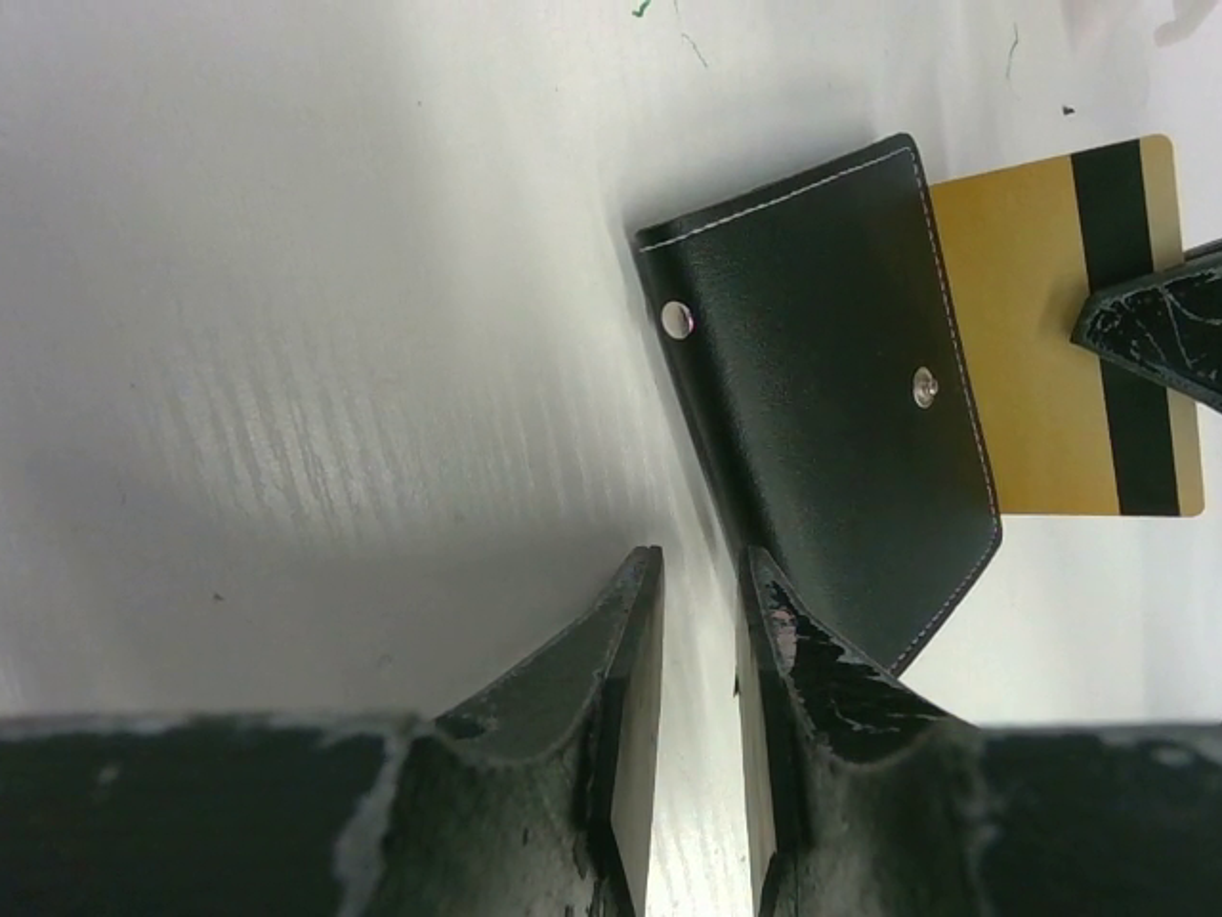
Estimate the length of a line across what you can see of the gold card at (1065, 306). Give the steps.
Real span ≈ 8.2 cm
Endpoints: (1051, 159), (1086, 515)
Apparent span = √((1086 − 1051)² + (515 − 159)²) = 358 px
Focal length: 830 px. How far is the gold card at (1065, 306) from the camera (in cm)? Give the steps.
Depth = focal length × real span ÷ apparent span = 830 × 8.2 ÷ 358 = 19.0 cm
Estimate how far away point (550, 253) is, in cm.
13.4
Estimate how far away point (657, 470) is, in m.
0.15
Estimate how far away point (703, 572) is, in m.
0.16
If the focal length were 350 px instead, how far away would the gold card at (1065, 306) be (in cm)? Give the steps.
Depth = focal length × real span ÷ apparent span = 350 × 8.2 ÷ 358 = 8.0 cm
